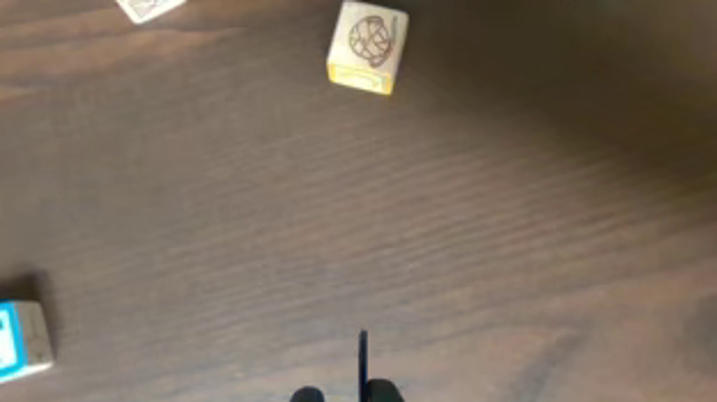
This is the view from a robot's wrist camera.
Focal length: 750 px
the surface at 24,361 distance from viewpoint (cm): 31
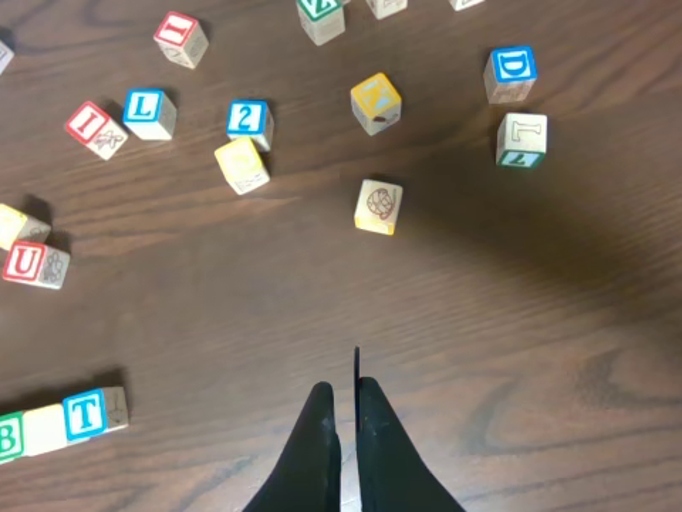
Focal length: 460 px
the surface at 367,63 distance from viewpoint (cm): 40
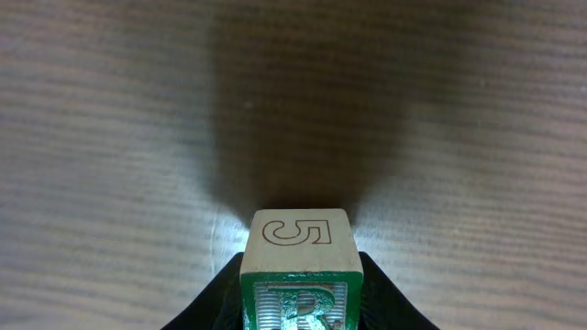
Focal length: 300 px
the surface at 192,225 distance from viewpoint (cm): 11
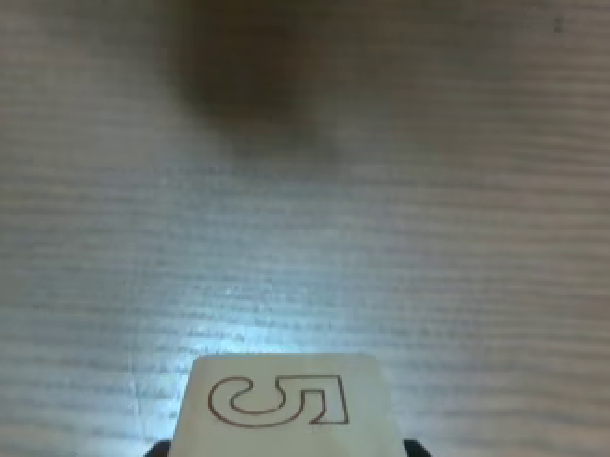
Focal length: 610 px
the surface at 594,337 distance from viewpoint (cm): 19
